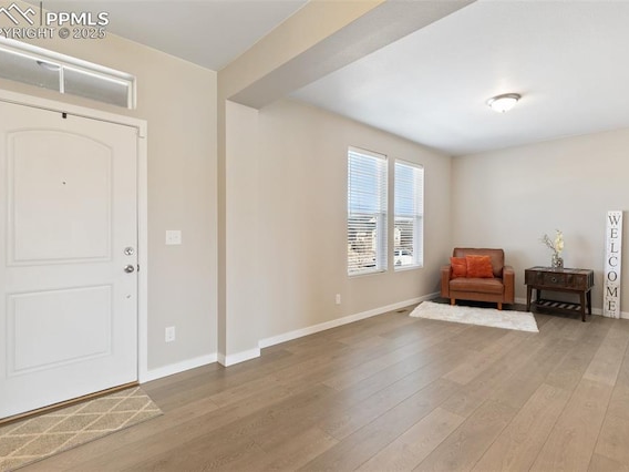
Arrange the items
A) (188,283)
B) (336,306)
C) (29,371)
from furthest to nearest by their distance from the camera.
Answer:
(336,306)
(188,283)
(29,371)

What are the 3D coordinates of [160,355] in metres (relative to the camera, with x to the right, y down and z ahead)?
(-1.30, 1.01, 2.77)

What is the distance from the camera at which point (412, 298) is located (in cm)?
534

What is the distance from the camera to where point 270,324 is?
3501 millimetres

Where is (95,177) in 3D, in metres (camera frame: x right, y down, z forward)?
(-1.63, -0.43, 2.46)

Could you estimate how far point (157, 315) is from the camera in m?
2.76

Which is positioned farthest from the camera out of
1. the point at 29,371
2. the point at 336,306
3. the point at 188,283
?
the point at 336,306

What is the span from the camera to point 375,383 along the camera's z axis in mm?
2575

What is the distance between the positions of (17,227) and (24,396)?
1.13 m

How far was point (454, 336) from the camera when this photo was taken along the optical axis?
3699mm

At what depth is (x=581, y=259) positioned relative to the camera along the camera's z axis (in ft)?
15.7

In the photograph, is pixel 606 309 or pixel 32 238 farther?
pixel 606 309

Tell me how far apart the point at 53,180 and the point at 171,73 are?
126 cm

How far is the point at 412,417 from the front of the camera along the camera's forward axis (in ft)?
6.87

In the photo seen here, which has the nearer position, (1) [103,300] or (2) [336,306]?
(1) [103,300]

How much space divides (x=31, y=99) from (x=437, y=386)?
11.7 ft

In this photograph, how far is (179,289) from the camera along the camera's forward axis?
287 centimetres

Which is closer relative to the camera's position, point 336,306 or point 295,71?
point 295,71

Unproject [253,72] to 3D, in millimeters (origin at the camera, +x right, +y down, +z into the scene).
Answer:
(-491, -1317, 2617)

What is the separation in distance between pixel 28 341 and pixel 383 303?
3940mm

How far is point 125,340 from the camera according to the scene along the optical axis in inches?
103

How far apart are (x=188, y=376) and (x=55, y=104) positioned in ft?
7.46

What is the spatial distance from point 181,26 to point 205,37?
185 millimetres
